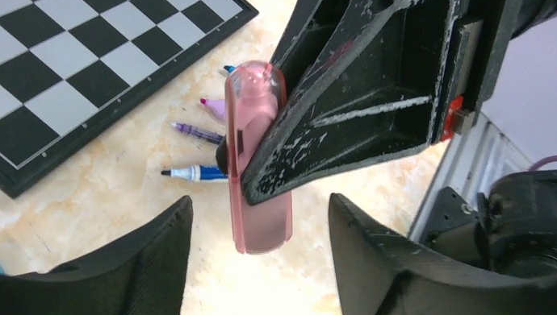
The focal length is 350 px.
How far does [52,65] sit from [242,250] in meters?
0.23

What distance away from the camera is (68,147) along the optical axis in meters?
0.24

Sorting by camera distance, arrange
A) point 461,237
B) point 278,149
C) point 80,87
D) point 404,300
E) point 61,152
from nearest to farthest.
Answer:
1. point 404,300
2. point 278,149
3. point 61,152
4. point 80,87
5. point 461,237

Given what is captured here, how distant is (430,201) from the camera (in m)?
0.43

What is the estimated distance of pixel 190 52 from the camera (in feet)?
1.10

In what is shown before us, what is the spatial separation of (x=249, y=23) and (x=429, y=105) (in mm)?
337

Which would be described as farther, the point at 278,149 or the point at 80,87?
the point at 80,87

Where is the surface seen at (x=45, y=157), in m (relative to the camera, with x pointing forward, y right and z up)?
(0.234, -0.162, 0.000)

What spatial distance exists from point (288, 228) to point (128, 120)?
8.17 inches

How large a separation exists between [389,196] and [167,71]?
27.6 cm

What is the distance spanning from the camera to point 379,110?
130mm

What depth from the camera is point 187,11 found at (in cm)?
35.8

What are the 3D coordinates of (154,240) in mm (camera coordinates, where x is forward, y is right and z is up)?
(96, -35, -23)

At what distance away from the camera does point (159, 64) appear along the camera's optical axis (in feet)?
1.02

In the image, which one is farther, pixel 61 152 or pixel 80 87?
pixel 80 87

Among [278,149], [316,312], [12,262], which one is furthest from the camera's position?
[316,312]

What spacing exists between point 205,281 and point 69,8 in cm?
26.0

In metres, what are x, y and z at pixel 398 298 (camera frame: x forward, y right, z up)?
(0.083, 0.028, -0.033)

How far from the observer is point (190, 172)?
29.0 centimetres

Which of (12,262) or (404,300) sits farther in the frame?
(12,262)

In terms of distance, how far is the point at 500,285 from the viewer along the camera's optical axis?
0.05 m

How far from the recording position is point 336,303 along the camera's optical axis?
1.031 feet

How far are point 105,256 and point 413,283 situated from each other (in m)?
0.07
